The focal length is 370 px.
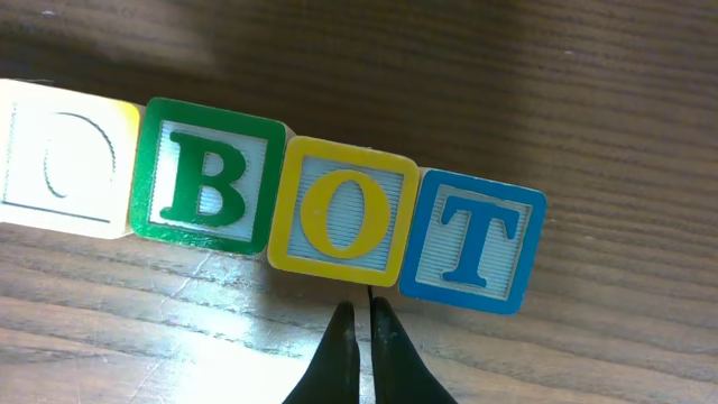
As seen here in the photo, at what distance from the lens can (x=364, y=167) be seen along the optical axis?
79 mm

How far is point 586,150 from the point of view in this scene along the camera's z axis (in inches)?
4.39

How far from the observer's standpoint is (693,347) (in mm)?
121

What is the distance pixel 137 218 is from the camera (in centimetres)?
7.6

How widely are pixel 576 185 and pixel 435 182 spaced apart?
60 mm

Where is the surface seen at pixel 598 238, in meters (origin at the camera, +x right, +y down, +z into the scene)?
(0.077, 0.012, 0.115)

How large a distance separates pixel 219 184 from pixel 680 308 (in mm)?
147

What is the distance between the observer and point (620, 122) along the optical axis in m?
0.111

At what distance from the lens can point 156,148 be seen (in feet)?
0.249

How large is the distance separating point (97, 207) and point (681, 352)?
17.6cm

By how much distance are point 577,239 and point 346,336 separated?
0.085 meters

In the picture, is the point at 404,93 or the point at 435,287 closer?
the point at 435,287

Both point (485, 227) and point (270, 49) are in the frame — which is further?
point (270, 49)

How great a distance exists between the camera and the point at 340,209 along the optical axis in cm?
7.9

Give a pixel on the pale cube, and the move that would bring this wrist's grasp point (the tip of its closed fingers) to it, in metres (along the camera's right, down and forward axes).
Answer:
[62,157], offset (-0.059, -0.044, -0.022)

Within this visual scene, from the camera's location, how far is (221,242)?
0.079 metres

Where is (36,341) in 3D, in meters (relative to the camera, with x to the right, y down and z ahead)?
(-0.096, 0.042, 0.108)

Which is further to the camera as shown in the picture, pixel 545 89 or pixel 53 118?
pixel 545 89
